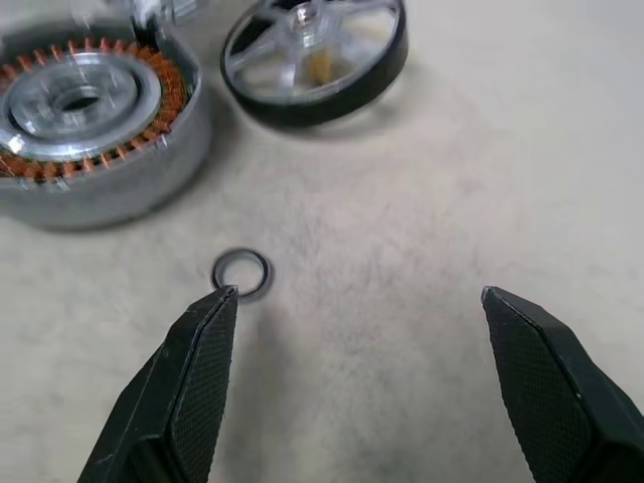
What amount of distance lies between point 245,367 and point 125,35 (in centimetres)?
15.4

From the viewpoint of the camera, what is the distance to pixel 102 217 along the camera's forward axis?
0.143 m

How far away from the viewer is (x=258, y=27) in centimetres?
18.2

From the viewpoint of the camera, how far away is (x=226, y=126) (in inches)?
6.75

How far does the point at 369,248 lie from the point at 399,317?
2.7 cm

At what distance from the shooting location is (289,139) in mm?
168

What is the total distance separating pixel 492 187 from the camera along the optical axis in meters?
0.156

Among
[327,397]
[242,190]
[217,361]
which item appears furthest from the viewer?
[242,190]

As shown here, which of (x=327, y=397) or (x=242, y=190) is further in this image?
(x=242, y=190)

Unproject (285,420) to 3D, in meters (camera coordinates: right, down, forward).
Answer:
(-0.009, 0.050, 0.109)

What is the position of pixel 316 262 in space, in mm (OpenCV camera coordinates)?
(0, 8, 137)

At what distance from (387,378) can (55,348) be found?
9.9 centimetres

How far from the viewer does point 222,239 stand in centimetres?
14.0

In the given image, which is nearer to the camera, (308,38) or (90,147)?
(90,147)

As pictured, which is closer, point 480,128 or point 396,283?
point 396,283

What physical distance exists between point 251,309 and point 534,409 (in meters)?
0.082

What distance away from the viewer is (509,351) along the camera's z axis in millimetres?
88

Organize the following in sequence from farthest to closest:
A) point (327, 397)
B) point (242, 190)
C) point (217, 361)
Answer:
1. point (242, 190)
2. point (327, 397)
3. point (217, 361)

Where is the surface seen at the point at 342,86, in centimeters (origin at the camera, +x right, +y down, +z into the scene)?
(0.9, -5.9, 15.2)

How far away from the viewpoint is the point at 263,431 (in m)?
0.108

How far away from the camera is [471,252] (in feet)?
0.459

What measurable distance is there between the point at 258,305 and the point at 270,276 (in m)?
0.011

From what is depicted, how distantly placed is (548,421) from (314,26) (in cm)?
16.8
